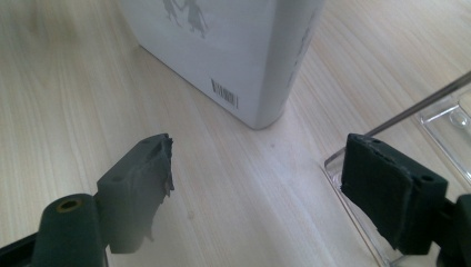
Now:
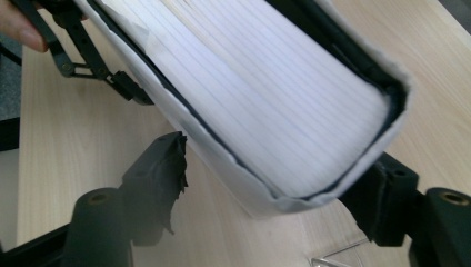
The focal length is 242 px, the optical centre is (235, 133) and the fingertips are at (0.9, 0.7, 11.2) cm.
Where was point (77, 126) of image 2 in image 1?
[31, 62]
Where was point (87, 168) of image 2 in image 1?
[48, 106]
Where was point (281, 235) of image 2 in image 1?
[286, 145]
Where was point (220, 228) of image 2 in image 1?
[214, 146]
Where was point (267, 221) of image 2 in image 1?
[267, 131]
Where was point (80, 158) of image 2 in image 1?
[39, 98]
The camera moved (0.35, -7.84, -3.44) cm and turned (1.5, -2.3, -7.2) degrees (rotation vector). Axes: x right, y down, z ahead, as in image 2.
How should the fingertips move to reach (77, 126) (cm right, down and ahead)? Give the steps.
Match in image 1: (31, 62)
Lens distortion: small
Without the rotation = (31, 62) rotated by (-1.5, 2.3, 7.2) degrees = (58, 48)
Parallax in y = 48 - 126 = -78 px
Pixels from centre = 48 - 133 = -85 px
Depth = (focal length * move down - pixels from centre * move ahead) / parallax = (242 * (-7.84) - (-85) * (-3.44)) / (-78) = (-1897.28 - 292.4) / (-78) = -2189.68 / (-78) = 28.1 cm
Right of the camera: about -18.5 cm
Down from the camera: about -0.8 cm
Offset = (right, down, depth) - fingertips = (-18.5, -0.8, 28.1) - (0.9, 0.7, 11.2) = (-19.4, -1.5, 16.9) cm
Would closing now pinch that exact spot? no
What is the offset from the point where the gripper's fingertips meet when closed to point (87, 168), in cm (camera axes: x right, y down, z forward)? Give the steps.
Match in image 1: (48, 106)
Lens distortion: small
Without the rotation = (48, 106) rotated by (-1.5, 2.3, 7.2) degrees = (68, 91)
Parallax in y = 91 - 168 = -77 px
Pixels from centre = 91 - 133 = -42 px
Depth = (focal length * move down - pixels from centre * move ahead) / parallax = (242 * (-7.84) - (-42) * (-3.44)) / (-77) = (-1897.28 - 144.48) / (-77) = -2041.76 / (-77) = 26.5 cm
Right of the camera = (x - centre x) * depth / focal length = (87 - 235) * 26.5 / 242 = -16.2 cm
Down from the camera = (y - centre y) * depth / focal length = (168 - 133) * 26.5 / 242 = 3.8 cm
Offset = (right, down, depth) - fingertips = (-16.2, 3.8, 26.5) - (0.9, 0.7, 11.2) = (-17.1, 3.1, 15.3) cm
Would closing now pinch that exact spot? no
